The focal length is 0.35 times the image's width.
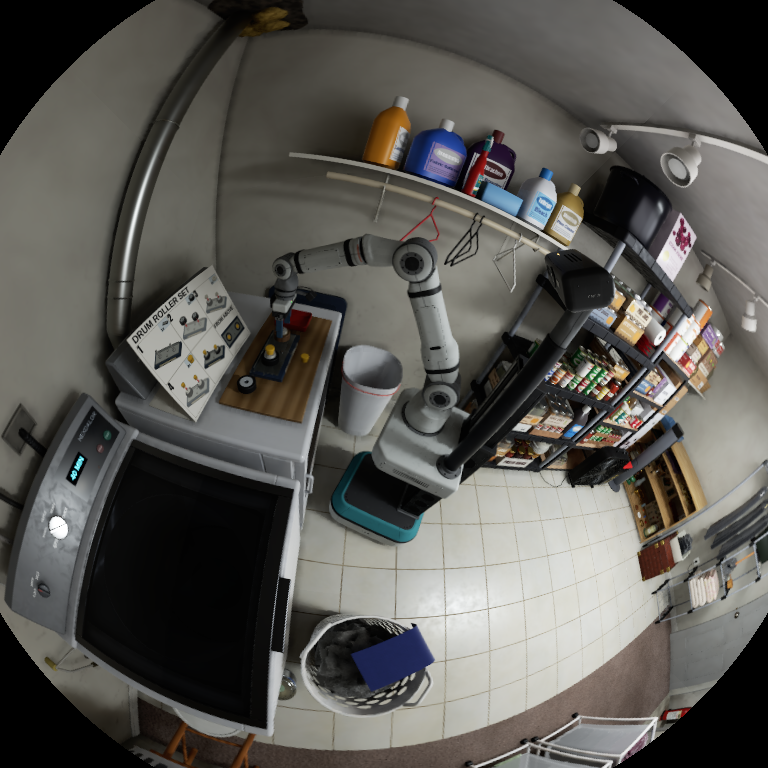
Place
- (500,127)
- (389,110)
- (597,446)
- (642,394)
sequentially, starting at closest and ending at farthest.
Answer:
(389,110) → (500,127) → (642,394) → (597,446)

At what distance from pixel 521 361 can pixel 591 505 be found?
2.424 m

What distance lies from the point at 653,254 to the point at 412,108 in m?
1.333

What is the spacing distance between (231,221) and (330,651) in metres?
1.980

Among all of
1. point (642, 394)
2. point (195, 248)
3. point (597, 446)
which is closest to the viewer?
point (195, 248)

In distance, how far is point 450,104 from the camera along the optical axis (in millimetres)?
707

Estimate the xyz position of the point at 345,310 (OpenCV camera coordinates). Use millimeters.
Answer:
(-223, -426, 1511)

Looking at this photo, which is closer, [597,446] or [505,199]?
[505,199]

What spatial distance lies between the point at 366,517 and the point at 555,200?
1726mm

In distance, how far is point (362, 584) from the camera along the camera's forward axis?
1.202 m

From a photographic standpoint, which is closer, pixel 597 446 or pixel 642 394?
pixel 642 394

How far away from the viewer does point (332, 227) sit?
3.901ft

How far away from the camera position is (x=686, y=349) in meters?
1.091

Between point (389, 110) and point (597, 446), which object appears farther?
point (597, 446)

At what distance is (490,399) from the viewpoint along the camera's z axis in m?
0.813

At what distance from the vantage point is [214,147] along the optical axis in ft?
2.478

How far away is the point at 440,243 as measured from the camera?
4.058 ft

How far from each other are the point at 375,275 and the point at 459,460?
1069 millimetres

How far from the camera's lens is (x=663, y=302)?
1.076 m

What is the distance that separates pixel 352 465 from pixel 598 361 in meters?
1.627

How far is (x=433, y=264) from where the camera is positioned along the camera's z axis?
561 mm

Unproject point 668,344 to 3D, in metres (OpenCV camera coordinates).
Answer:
(1.891, -0.262, 1.055)

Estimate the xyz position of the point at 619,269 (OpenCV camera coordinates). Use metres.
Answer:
(1.533, -0.745, 1.164)
